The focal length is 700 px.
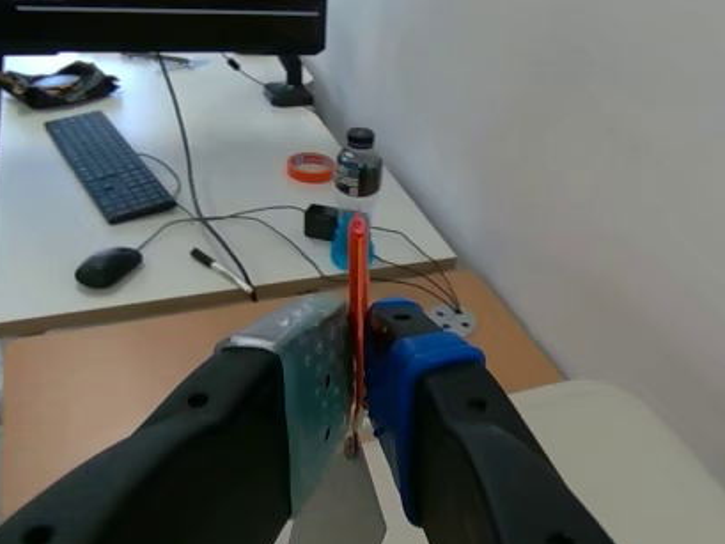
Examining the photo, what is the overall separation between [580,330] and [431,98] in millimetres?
514

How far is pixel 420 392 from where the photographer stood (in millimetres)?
99

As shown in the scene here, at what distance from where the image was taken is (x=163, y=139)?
1424 mm

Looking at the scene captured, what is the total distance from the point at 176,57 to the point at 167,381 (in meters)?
1.138

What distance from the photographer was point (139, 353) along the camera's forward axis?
0.939 metres

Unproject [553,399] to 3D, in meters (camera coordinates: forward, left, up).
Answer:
(0.603, -0.171, -0.114)

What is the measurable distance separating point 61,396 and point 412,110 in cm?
76.4

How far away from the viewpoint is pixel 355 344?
12.8cm

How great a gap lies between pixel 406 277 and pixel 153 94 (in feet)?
2.672

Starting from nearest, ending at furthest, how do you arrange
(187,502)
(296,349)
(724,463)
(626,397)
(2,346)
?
(187,502), (296,349), (626,397), (724,463), (2,346)

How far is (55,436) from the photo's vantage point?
0.815 meters

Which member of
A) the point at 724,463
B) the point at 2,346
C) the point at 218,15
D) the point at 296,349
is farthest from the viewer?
the point at 218,15

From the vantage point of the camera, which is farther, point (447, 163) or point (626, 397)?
point (447, 163)

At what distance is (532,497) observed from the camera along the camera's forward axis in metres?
0.070

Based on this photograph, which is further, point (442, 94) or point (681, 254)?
point (442, 94)

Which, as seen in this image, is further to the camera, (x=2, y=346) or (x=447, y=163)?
(x=447, y=163)

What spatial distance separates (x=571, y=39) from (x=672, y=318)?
0.365m

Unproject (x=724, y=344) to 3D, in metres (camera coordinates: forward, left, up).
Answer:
(0.687, -0.376, -0.075)

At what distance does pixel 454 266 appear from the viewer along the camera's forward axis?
3.799ft

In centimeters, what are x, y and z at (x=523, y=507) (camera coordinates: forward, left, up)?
(6.8, -1.6, -2.4)

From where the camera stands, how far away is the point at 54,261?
1072mm

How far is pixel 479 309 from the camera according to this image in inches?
41.88

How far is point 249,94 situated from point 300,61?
0.470ft
